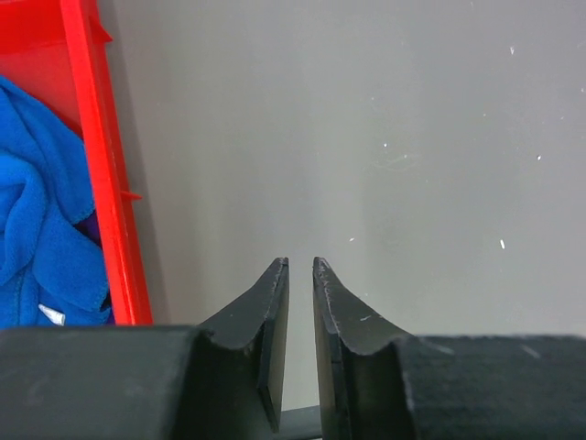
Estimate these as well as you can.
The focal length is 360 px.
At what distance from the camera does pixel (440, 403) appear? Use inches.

Roughly 1.2 inches.

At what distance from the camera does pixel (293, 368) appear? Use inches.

Roughly 12.6 inches.

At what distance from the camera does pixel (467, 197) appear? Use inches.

Roughly 13.0 inches.

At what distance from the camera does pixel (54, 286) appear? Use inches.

Roughly 10.3 inches.

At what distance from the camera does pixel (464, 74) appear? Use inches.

Roughly 13.2 inches.

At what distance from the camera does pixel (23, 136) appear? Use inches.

Roughly 10.9 inches.

